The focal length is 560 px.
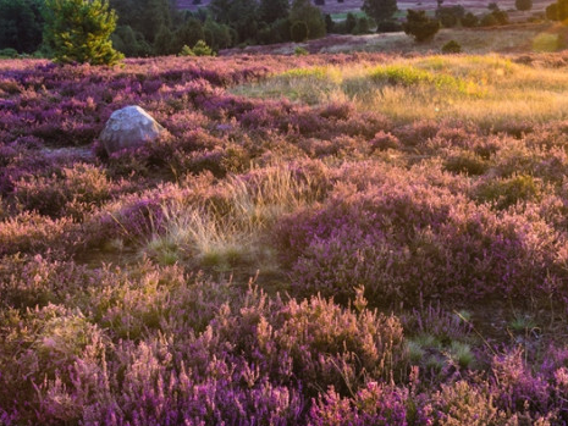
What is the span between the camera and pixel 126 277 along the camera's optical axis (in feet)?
15.7

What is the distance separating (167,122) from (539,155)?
6881 mm

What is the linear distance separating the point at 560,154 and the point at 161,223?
17.9 ft

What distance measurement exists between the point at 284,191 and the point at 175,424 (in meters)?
3.78

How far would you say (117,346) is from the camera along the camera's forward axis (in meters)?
3.93

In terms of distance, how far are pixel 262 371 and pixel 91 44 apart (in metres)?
30.6

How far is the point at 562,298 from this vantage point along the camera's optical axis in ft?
13.7

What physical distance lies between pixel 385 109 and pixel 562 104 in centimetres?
419

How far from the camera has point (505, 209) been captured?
5776mm

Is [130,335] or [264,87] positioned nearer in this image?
[130,335]

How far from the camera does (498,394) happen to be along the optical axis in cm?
288

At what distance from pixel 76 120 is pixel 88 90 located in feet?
10.7

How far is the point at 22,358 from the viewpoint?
3.72 m

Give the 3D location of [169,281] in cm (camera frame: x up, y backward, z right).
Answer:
(-52, -485, -88)

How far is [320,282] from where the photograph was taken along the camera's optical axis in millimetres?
4530

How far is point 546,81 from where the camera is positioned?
1827cm

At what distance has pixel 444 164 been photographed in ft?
26.8

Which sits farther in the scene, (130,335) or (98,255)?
(98,255)

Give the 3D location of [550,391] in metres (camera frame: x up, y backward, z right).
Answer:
(-0.95, -2.93, 1.42)

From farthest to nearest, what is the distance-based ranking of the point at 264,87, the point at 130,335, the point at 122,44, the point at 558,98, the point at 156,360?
1. the point at 122,44
2. the point at 264,87
3. the point at 558,98
4. the point at 130,335
5. the point at 156,360

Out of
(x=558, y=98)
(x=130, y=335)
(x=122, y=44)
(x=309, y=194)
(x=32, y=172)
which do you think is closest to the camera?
(x=130, y=335)

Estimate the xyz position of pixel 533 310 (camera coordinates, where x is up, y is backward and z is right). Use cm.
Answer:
(-76, -416, 190)

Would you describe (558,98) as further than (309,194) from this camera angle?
Yes
